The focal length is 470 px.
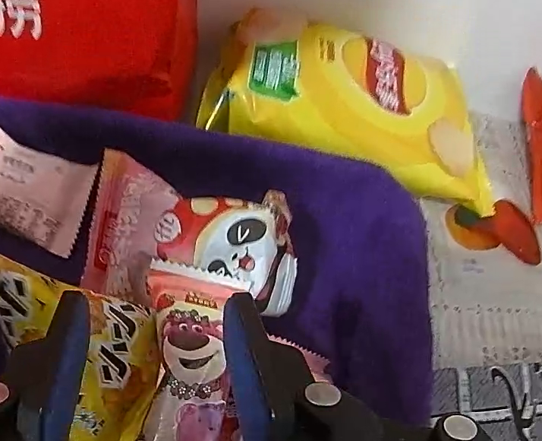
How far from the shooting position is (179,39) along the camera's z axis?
0.681 ft

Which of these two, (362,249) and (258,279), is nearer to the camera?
(258,279)

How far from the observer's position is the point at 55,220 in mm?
206

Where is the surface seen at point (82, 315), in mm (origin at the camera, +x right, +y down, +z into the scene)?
(-45, 24, 105)

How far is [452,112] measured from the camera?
28.3 centimetres

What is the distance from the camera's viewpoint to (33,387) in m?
0.075

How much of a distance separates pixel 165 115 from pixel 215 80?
41mm

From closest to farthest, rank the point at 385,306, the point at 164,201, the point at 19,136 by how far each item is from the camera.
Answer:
the point at 164,201
the point at 385,306
the point at 19,136

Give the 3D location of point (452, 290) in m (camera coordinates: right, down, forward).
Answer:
(0.103, 0.039, 0.247)

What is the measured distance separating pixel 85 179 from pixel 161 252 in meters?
0.081

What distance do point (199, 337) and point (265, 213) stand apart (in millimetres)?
59

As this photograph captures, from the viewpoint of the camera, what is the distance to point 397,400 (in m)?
0.169

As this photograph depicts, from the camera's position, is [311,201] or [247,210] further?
[311,201]

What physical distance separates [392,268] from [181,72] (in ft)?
0.466

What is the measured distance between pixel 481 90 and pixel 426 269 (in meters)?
0.212

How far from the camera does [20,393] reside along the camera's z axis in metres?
0.072

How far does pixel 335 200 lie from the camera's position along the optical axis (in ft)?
0.765

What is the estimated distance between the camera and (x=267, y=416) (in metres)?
0.078

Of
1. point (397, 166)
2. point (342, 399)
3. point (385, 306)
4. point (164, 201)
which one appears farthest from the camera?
point (397, 166)

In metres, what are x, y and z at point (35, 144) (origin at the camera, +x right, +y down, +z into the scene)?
(-0.125, -0.040, 0.226)

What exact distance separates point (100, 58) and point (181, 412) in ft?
0.530

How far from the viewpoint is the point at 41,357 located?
0.084 meters

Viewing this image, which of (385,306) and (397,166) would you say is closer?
(385,306)
